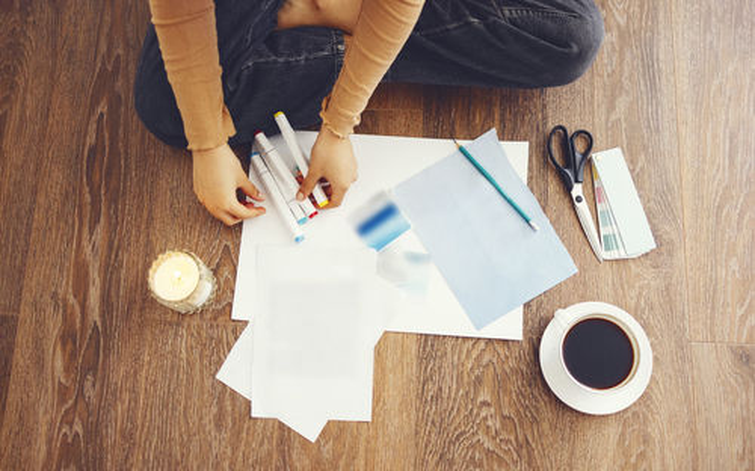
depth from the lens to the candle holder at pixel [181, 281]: 994 millimeters
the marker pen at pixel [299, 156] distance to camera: 1066 millimeters
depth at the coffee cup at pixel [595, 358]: 961 millimeters
